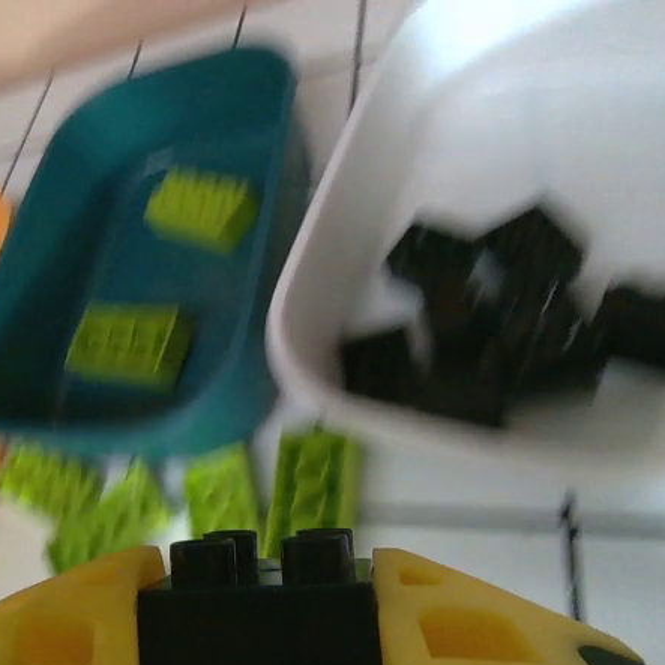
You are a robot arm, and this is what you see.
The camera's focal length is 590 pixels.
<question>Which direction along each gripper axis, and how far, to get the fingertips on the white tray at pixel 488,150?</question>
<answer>Shift 0.123 m to the right, 0.036 m up and 0.258 m forward.</answer>
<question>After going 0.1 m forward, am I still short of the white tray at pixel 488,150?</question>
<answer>yes</answer>
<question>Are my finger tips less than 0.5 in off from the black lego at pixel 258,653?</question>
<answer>no</answer>
